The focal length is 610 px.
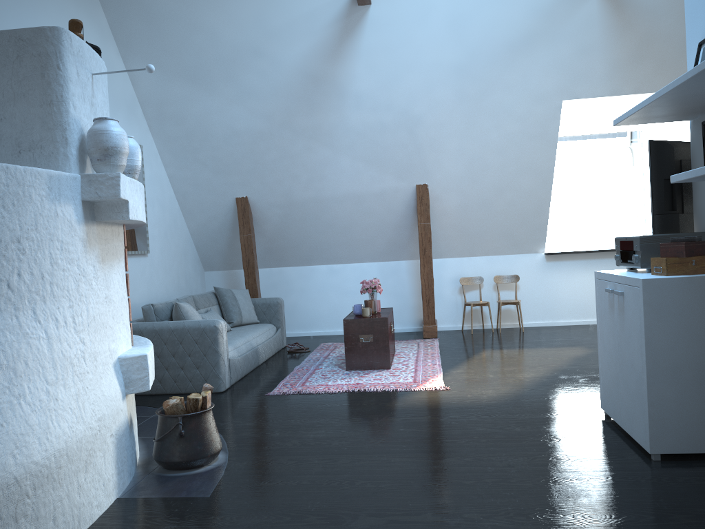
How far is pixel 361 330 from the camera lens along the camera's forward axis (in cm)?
575

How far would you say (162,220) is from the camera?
717 centimetres

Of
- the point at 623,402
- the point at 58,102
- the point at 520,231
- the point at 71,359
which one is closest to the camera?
the point at 71,359

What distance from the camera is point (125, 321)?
11.3 ft

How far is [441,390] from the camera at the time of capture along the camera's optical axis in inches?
188

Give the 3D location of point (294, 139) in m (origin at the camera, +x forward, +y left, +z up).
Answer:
(6.95, 0.66, 1.42)

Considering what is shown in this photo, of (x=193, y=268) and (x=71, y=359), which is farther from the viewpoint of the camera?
(x=193, y=268)

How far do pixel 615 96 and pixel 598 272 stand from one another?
133 inches

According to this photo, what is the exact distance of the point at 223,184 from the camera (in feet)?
24.4

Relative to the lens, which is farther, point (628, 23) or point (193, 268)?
point (193, 268)

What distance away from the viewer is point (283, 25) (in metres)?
6.07

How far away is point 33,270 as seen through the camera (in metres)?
2.64

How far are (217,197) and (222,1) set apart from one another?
94.5 inches

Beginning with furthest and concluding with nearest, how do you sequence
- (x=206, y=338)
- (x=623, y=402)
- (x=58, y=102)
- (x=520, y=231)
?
(x=520, y=231), (x=206, y=338), (x=623, y=402), (x=58, y=102)

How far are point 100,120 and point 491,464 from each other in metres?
2.63

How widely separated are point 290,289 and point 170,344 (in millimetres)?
3232

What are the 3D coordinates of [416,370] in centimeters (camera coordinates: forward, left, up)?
(558, -59, -97)

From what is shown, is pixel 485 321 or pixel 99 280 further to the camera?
pixel 485 321

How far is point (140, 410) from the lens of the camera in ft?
15.6

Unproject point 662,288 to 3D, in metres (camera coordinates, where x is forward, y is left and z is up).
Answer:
(3.03, -1.54, -0.12)

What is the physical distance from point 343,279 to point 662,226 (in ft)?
16.0

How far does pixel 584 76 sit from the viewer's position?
627cm

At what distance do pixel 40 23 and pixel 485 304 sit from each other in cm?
559
